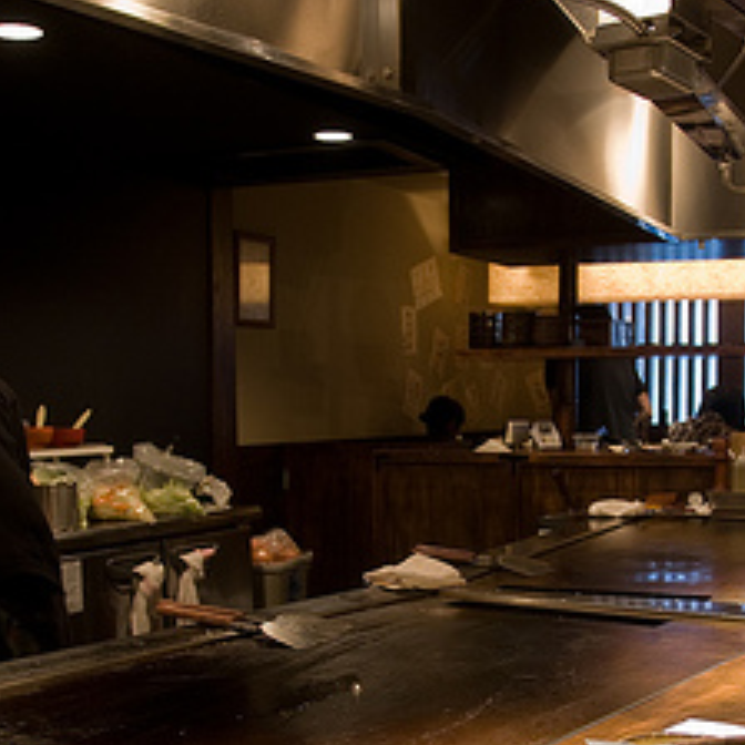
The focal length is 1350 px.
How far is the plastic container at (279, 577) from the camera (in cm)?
640.6
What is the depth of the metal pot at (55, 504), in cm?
516.0
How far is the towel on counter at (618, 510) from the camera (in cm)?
545.7
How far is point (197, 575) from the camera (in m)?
5.016
